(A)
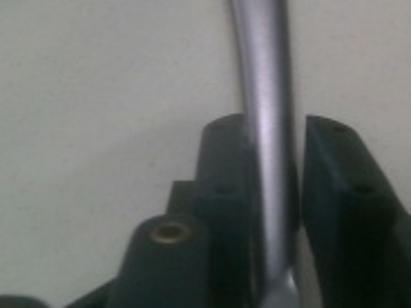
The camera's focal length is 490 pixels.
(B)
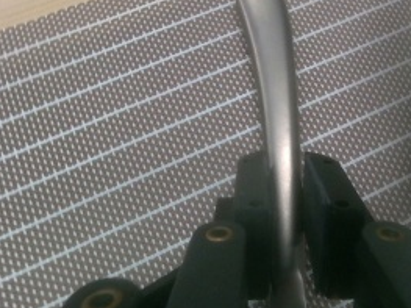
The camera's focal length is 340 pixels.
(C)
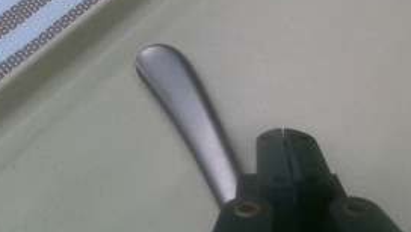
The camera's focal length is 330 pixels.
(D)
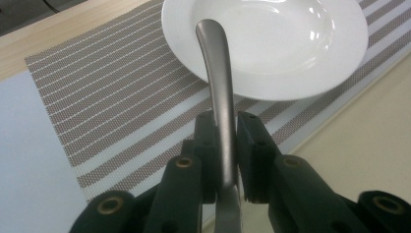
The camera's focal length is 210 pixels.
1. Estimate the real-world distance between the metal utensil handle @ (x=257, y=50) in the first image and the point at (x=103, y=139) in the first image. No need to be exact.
roughly 0.04 meters
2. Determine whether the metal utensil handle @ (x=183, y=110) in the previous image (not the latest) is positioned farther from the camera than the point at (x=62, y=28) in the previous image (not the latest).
nope
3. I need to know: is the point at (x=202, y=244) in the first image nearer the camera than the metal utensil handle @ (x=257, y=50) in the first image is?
yep
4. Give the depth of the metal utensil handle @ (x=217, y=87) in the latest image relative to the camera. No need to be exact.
The metal utensil handle @ (x=217, y=87) in the latest image sits about 0.10 meters away.
